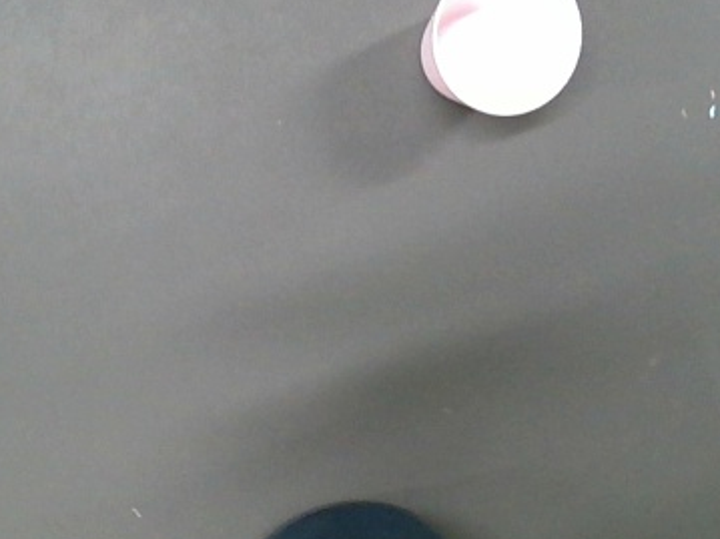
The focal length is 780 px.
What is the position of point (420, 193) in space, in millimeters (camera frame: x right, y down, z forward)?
(37, -46, 477)

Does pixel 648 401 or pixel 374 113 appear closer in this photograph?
pixel 374 113

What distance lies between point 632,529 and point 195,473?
12.06 inches

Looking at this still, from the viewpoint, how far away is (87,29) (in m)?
0.438

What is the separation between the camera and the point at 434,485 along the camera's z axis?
0.510 m

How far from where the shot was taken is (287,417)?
489 millimetres

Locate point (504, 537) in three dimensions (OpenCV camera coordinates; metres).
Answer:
(0.100, 0.186, 0.524)

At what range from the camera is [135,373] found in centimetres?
47.2

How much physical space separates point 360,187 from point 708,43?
23.5 cm

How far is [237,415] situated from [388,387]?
0.097 m

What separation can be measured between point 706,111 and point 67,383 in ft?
1.415

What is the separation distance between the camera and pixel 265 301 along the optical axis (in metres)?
0.475

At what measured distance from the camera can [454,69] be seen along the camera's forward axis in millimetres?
388

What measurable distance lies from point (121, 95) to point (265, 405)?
0.203 meters

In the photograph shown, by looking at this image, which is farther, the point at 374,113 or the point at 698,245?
the point at 698,245

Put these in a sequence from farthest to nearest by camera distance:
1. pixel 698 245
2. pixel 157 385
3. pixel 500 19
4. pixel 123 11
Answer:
pixel 698 245
pixel 157 385
pixel 123 11
pixel 500 19

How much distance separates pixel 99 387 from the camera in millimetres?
471

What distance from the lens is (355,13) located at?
17.92 inches

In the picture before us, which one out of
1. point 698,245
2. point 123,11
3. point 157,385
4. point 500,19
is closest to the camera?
point 500,19

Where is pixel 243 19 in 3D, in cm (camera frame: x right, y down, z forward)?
(-6.5, -14.1, 44.8)

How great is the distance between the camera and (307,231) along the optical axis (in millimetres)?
472

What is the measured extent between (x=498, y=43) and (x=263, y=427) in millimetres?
267

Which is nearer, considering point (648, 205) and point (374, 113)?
point (374, 113)
